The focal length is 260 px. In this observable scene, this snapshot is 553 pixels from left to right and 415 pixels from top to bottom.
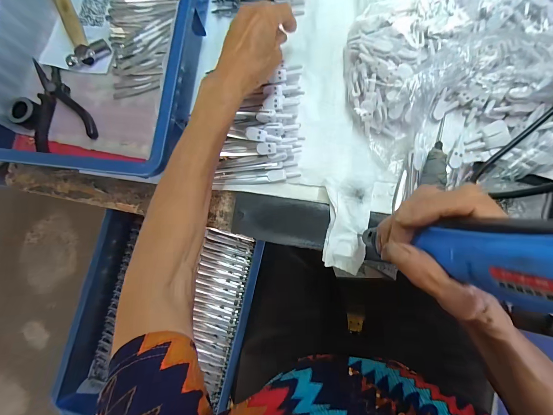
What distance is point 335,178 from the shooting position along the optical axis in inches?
11.69

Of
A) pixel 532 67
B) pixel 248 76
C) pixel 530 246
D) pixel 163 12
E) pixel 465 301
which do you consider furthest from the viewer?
pixel 163 12

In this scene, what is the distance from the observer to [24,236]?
1.184 m

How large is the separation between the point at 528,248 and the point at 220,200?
0.295 metres

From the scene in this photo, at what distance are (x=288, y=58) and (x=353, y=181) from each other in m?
0.191

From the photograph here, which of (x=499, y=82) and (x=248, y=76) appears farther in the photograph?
(x=499, y=82)

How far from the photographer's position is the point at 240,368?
1.370ft

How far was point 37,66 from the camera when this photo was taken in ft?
1.240

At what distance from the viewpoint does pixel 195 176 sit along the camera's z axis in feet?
0.763

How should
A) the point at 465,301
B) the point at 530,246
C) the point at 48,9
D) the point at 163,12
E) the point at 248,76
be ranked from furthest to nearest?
1. the point at 48,9
2. the point at 163,12
3. the point at 248,76
4. the point at 465,301
5. the point at 530,246

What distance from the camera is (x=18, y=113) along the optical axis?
1.170 feet

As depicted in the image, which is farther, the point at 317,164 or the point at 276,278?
the point at 276,278

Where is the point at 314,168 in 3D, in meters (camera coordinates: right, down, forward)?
(0.047, -0.049, 0.329)

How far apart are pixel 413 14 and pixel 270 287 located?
0.414 meters

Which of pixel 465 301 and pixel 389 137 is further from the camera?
pixel 389 137

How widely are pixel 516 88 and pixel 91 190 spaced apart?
539 mm

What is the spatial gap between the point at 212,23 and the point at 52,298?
1375mm

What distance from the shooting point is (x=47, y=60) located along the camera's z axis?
37.6cm

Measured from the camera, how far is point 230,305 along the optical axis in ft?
1.579

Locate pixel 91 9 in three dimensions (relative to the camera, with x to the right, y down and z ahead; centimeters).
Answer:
(-27.5, -29.4, 38.8)

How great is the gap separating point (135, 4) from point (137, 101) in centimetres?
12.3

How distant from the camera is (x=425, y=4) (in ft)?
1.035

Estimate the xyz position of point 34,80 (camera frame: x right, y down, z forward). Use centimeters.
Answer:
(-36.0, -18.9, 38.9)
